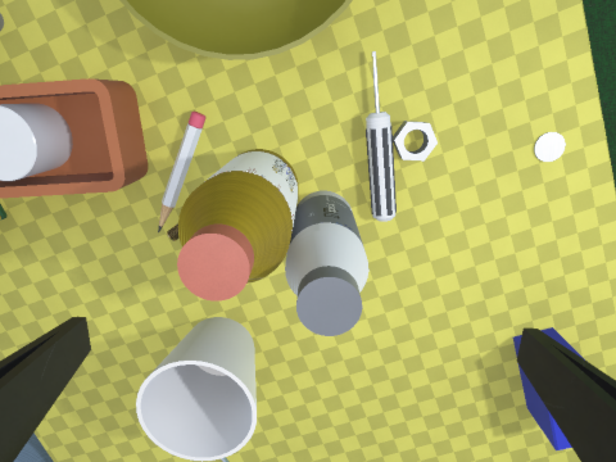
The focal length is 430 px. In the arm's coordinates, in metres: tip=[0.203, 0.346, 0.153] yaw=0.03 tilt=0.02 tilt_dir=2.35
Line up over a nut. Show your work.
Nut: at (425, 145)
Spot straight below the gripper: (311, 164)
Offset right in the image ≈ 0.081 m
Offset up in the image ≈ 0.017 m
Image right, in the arm's axes = (cos(yaw), sin(yaw)) = (cos(0.03), sin(0.03)) = (1.000, 0.030)
Image up, in the arm's axes = (-sin(yaw), cos(yaw)) = (-0.030, 1.000)
Move = offset right * image right + offset up * image up = 0.081 * (1.000, 0.030) + 0.017 * (-0.030, 1.000) = (0.080, 0.019) m
Target = tip + move = (0.203, 0.346) + (0.080, 0.019) = (0.283, 0.365) m
Distance to move = sqrt(0.080^2 + 0.019^2) = 0.082 m
Lined up to begin with (within 0.02 m)? 0.082 >= 0.02, so no
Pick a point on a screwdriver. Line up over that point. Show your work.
Screwdriver: at (380, 158)
Spot straight below the gripper: (311, 164)
Offset right in the image ≈ 0.048 m
Offset up in the image ≈ 0.009 m
Image right, in the arm's axes = (cos(yaw), sin(yaw)) = (cos(0.03), sin(0.03)) = (1.000, 0.030)
Image up, in the arm's axes = (-sin(yaw), cos(yaw)) = (-0.030, 1.000)
Move = offset right * image right + offset up * image up = 0.048 * (1.000, 0.030) + 0.009 * (-0.030, 1.000) = (0.048, 0.010) m
Target = tip + move = (0.203, 0.346) + (0.048, 0.010) = (0.251, 0.356) m
Distance to move = sqrt(0.048^2 + 0.010^2) = 0.049 m
Lined up to begin with (within 0.02 m)? 0.049 >= 0.02, so no
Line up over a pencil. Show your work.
Pencil: at (181, 164)
Spot straight below the gripper: (311, 164)
Offset right in the image ≈ -0.094 m
Offset up in the image ≈ 0.001 m
Image right, in the arm's axes = (cos(yaw), sin(yaw)) = (cos(0.03), sin(0.03)) = (1.000, 0.030)
Image up, in the arm's axes = (-sin(yaw), cos(yaw)) = (-0.030, 1.000)
Move = offset right * image right + offset up * image up = -0.094 * (1.000, 0.030) + 0.001 * (-0.030, 1.000) = (-0.094, -0.002) m
Target = tip + move = (0.203, 0.346) + (-0.094, -0.002) = (0.109, 0.344) m
Distance to move = sqrt((-0.094)^2 + (-0.002)^2) = 0.094 m
Lined up to begin with (within 0.02 m)? 0.094 >= 0.02, so no
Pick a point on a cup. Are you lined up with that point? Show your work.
Cup: at (203, 395)
Spot straight below the gripper: (311, 164)
Offset right in the image ≈ -0.084 m
Offset up in the image ≈ -0.186 m
Image right, in the arm's axes = (cos(yaw), sin(yaw)) = (cos(0.03), sin(0.03)) = (1.000, 0.030)
Image up, in the arm's axes = (-sin(yaw), cos(yaw)) = (-0.030, 1.000)
Move = offset right * image right + offset up * image up = -0.084 * (1.000, 0.030) + (-0.186) * (-0.030, 1.000) = (-0.078, -0.189) m
Target = tip + move = (0.203, 0.346) + (-0.078, -0.189) = (0.125, 0.157) m
Distance to move = sqrt((-0.078)^2 + (-0.189)^2) = 0.204 m
Lined up (within 0.02 m)? 0.204 >= 0.02, so no
